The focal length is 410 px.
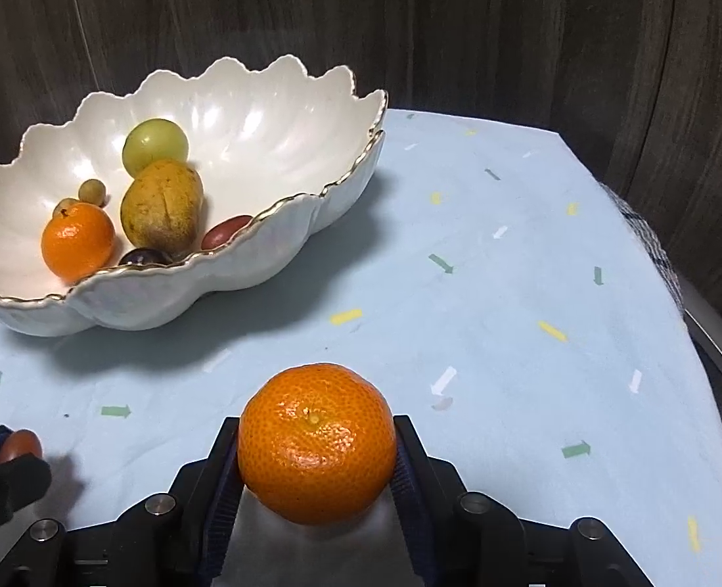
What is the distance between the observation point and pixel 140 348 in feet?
0.557

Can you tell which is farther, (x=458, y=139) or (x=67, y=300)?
(x=458, y=139)

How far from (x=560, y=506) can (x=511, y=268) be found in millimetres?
125

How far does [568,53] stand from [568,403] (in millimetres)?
341

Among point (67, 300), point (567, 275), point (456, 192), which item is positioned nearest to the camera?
point (67, 300)

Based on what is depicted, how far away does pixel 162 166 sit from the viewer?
0.676 feet

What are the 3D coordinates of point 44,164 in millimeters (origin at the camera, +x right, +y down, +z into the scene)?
(-242, -108, 234)

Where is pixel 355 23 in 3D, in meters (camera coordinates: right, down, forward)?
(0.004, -0.373, 0.470)

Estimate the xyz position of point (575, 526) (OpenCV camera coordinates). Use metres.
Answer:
(0.047, 0.047, 0.066)

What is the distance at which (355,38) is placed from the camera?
0.486 meters

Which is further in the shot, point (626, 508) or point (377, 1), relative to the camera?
point (377, 1)

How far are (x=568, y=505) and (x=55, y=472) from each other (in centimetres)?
20.6

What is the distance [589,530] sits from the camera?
0.209 ft

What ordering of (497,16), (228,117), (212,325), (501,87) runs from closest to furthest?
(212,325)
(228,117)
(497,16)
(501,87)

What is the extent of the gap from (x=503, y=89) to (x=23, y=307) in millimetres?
485

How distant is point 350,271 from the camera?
0.674 feet

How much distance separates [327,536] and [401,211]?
0.603ft

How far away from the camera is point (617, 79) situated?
0.272 metres

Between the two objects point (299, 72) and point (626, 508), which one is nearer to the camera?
point (626, 508)

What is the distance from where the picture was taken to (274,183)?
25.7 cm

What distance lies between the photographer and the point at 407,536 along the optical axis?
0.084 m

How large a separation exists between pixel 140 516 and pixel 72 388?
0.416 ft

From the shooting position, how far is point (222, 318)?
183mm
